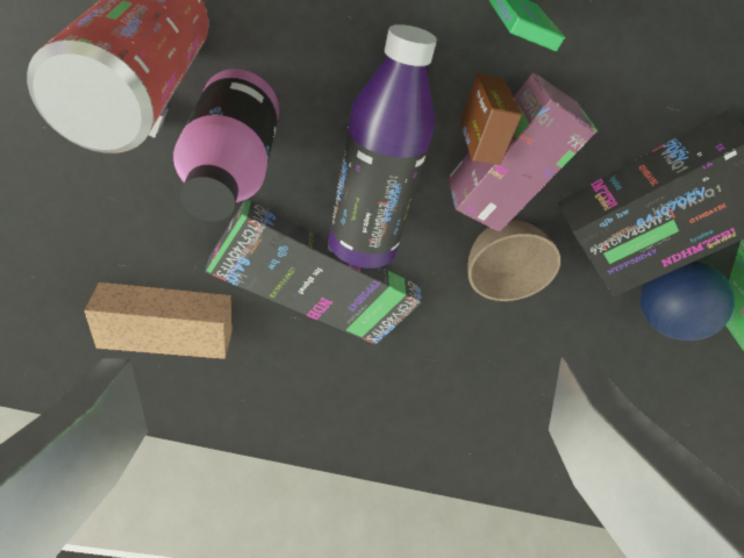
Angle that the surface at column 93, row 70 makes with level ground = 0°
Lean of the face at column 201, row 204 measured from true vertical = 90°
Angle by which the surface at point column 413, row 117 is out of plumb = 57°
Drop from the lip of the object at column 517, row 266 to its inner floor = 2.8 cm
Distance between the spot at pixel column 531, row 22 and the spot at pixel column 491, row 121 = 6.1 cm
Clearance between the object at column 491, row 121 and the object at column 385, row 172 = 2.6 cm
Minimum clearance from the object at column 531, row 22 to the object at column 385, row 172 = 3.8 cm
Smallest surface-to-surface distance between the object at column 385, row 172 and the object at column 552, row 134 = 3.2 cm
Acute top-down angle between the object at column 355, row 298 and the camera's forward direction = 53°
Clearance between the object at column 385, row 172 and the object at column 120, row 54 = 10.1 cm
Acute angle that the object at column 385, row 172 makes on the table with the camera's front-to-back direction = 13°
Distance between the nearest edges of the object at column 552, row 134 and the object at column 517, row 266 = 1.9 cm
